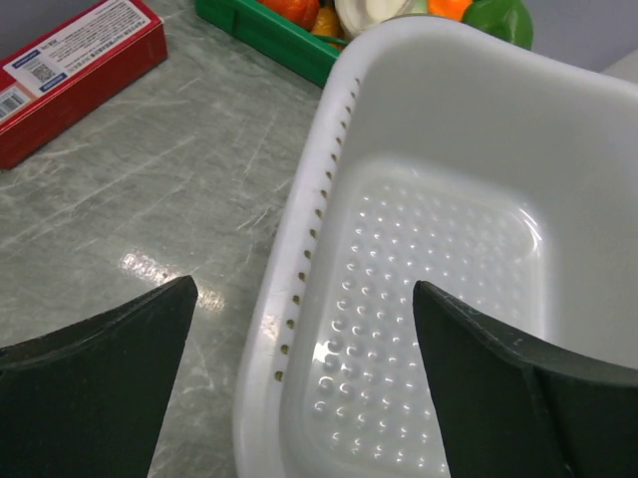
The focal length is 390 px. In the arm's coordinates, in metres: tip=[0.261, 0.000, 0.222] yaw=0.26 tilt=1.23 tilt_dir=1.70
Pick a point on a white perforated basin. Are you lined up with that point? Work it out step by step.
White perforated basin: at (469, 166)
Where the gripper would land if it went straight down: (279, 302)
Offset right in the picture: about 0.204 m
Offset up in the picture: about 0.160 m
Picture right, in the arm's axes = (cos(yaw), sin(yaw)) = (cos(0.26), sin(0.26)) = (0.966, 0.257)
Picture up, in the arm's axes = (-sin(yaw), cos(yaw)) = (-0.257, 0.966)
Move = offset right * picture right + offset up * picture up = 0.204 * (0.966, 0.257) + 0.160 * (-0.257, 0.966) = (0.156, 0.207) m
Target = tip + move = (0.261, 0.000) + (0.156, 0.207) = (0.417, 0.207) m
Length of the move = sqrt(0.156^2 + 0.207^2) = 0.259 m
Lined up (within 0.02 m)? 0.259 >= 0.02, so no
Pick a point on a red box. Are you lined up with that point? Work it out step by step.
Red box: at (58, 79)
Where the gripper would land if it went straight down: (279, 302)
Offset right in the picture: about -0.161 m
Offset up in the picture: about 0.193 m
Picture right, in the arm's axes = (cos(yaw), sin(yaw)) = (cos(0.26), sin(0.26)) = (0.966, 0.257)
Picture up, in the arm's axes = (-sin(yaw), cos(yaw)) = (-0.257, 0.966)
Move = offset right * picture right + offset up * picture up = -0.161 * (0.966, 0.257) + 0.193 * (-0.257, 0.966) = (-0.205, 0.145) m
Target = tip + move = (0.261, 0.000) + (-0.205, 0.145) = (0.056, 0.145) m
Length of the move = sqrt((-0.205)^2 + 0.145^2) = 0.251 m
Lined up (within 0.02 m)? 0.251 >= 0.02, so no
